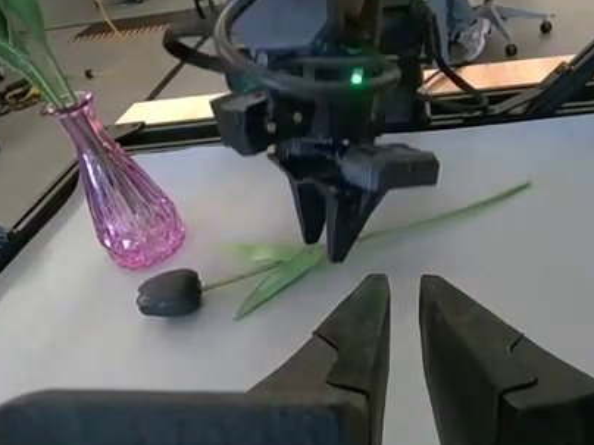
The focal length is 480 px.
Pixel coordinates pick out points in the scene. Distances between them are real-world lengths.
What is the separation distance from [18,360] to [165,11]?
489.3cm

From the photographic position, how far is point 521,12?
2727 mm

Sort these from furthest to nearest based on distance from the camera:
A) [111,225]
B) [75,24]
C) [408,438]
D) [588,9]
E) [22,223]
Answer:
[75,24]
[588,9]
[22,223]
[111,225]
[408,438]

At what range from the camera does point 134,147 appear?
0.590 metres

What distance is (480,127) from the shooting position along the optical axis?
0.453 meters

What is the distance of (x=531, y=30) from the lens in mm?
2628

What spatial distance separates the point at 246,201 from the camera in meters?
0.467

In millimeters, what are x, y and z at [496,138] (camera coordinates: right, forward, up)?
(191, 435, 81)

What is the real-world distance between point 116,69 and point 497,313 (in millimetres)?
3981

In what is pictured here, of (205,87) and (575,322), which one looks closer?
(575,322)

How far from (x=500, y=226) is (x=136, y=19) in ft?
16.376

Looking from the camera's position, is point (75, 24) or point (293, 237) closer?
point (293, 237)

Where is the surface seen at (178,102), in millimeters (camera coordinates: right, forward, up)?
(-166, 708, 172)

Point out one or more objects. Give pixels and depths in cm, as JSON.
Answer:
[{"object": "pink vase", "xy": [124, 199], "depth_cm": 40.7}]

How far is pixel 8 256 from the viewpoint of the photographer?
19.03 inches

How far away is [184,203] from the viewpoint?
1.608ft

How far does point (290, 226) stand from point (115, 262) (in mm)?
154

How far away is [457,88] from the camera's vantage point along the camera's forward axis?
1.608 feet
